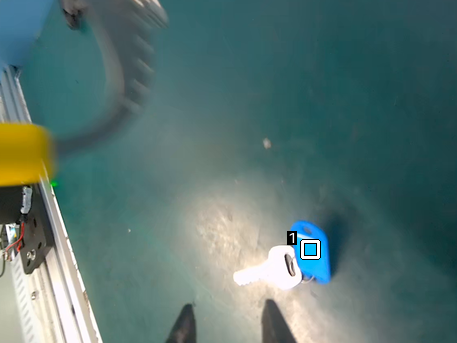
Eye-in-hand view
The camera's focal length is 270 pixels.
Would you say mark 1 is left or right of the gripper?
right
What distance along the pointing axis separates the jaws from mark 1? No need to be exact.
Something like 6 cm.
